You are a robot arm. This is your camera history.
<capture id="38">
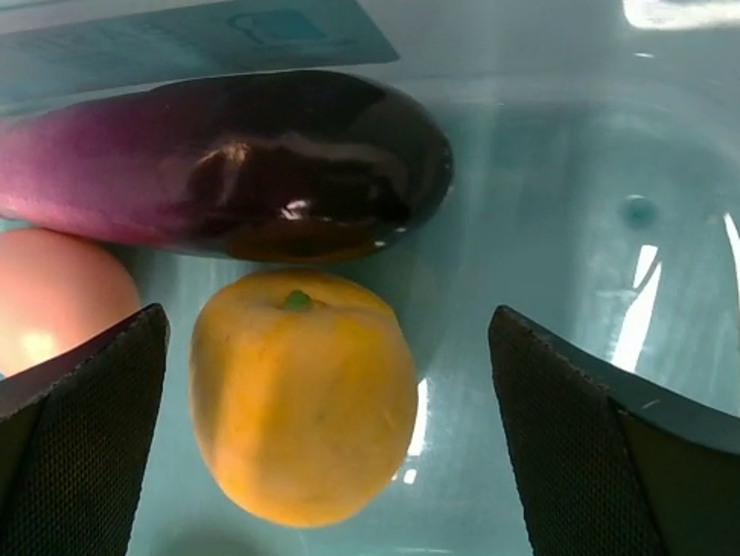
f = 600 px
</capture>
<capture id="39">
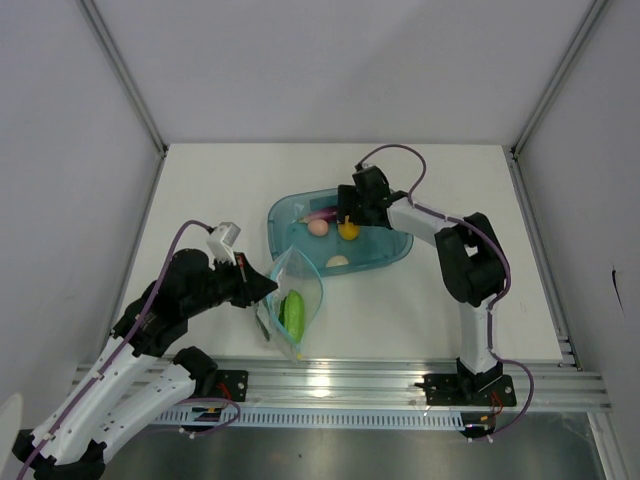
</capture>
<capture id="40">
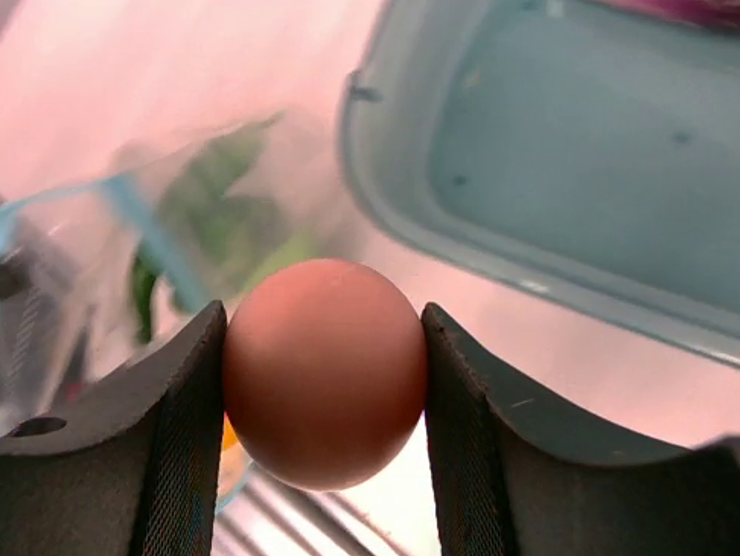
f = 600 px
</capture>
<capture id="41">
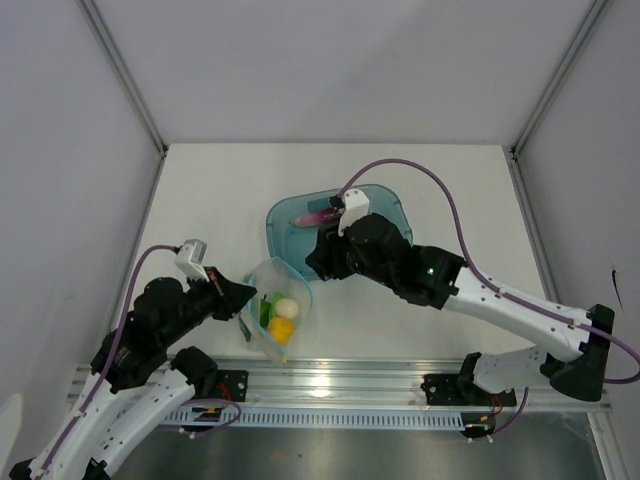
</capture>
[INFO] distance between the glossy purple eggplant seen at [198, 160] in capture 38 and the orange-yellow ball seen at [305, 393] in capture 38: 5.7 centimeters
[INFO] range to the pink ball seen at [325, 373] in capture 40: 11.9 centimeters
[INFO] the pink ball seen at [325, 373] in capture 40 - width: 4.4 centimeters
